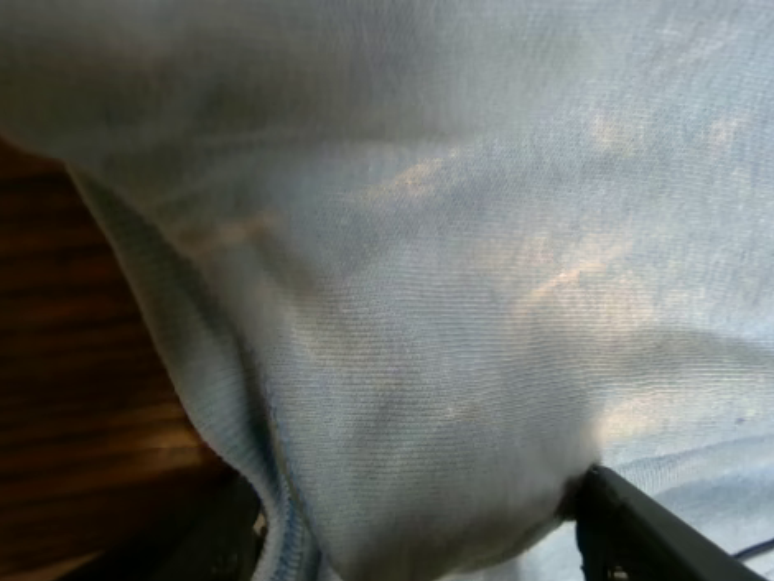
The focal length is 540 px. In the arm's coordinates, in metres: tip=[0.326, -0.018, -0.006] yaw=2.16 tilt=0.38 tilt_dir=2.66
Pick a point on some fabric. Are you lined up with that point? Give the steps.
Fabric: pixel (526, 236)
Spot straight below the gripper: (418, 486)
Gap right in the picture ≈ 0.016 m
Gap up in the picture ≈ 0.044 m
Picture right, in the arm's axes = (cos(yaw), sin(yaw)) = (cos(2.16), sin(2.16)) = (-0.556, 0.831)
Picture up, in the arm's axes = (-sin(yaw), cos(yaw)) = (-0.831, -0.556)
Move = gap right × picture right + gap up × picture up = 0.016 × (-0.556, 0.831) + 0.044 × (-0.831, -0.556) = (-0.045, -0.011) m
Goal = tip + move = (0.326, -0.018) + (-0.045, -0.011) = (0.281, -0.029) m
Length of the move = √((-0.045)² + (-0.011)²) = 0.046 m
Lined up (within 0.02 m)? 0.046 ≥ 0.02, so no
